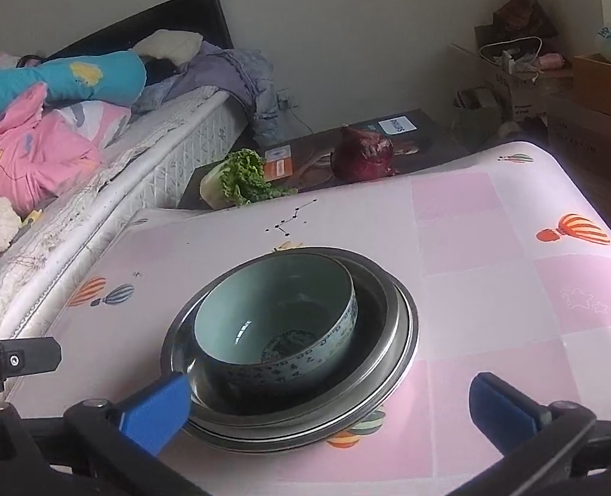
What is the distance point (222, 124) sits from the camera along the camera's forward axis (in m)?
1.59

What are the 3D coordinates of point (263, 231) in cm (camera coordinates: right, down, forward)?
(-5.3, -2.1, 55.8)

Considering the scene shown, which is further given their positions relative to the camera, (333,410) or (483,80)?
(483,80)

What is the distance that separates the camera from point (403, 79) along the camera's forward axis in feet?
6.03

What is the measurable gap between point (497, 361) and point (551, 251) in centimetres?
14.5

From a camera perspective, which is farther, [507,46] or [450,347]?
[507,46]

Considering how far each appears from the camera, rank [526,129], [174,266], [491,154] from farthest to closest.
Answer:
1. [526,129]
2. [491,154]
3. [174,266]

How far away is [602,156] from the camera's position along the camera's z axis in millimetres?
872

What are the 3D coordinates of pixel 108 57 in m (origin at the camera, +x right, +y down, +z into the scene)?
(-0.612, -0.594, 1.207)

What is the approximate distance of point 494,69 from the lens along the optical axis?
5.152 ft

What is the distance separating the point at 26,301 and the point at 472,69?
1.85 metres

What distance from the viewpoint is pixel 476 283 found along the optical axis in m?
0.37

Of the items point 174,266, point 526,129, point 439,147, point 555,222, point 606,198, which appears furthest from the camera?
point 526,129

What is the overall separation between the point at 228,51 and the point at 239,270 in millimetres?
1539

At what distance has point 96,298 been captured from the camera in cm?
53.6

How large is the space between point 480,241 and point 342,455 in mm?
256

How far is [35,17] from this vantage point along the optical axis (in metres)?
1.75

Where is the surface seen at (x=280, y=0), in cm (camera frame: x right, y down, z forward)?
(-11.5, -106.0, 171.4)

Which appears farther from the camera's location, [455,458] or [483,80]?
[483,80]

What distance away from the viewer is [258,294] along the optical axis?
353mm

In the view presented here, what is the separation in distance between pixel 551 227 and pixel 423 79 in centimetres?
161.2

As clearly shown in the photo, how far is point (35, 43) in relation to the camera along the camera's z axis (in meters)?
1.83

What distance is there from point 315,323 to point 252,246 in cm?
21.7
